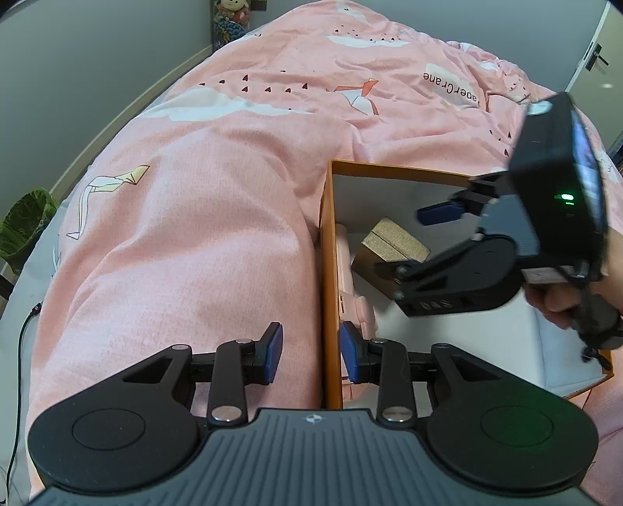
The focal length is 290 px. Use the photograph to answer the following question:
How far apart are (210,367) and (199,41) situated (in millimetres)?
2150

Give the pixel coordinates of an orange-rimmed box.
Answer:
(326, 249)

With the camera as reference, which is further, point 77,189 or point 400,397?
point 77,189

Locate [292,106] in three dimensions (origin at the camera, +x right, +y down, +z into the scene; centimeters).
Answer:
(-3.5, -24.3, 42.0)

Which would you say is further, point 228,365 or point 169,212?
point 169,212

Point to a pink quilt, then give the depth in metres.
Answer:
(203, 217), 0.208 metres

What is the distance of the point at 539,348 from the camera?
290 mm

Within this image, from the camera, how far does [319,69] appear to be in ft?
1.660

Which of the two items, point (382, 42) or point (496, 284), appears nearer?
point (496, 284)

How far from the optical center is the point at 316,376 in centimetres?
19.1

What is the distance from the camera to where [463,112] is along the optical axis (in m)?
0.534

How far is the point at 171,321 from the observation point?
146 millimetres

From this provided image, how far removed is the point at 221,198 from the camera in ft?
0.703

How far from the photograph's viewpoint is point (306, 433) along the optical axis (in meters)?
0.055

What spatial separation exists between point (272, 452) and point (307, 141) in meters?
0.316

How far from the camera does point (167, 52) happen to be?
3.992 feet

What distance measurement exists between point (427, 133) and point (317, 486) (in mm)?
491

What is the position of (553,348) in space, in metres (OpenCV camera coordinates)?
(0.304, 0.113, 0.264)

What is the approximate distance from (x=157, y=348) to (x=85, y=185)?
21.3 centimetres
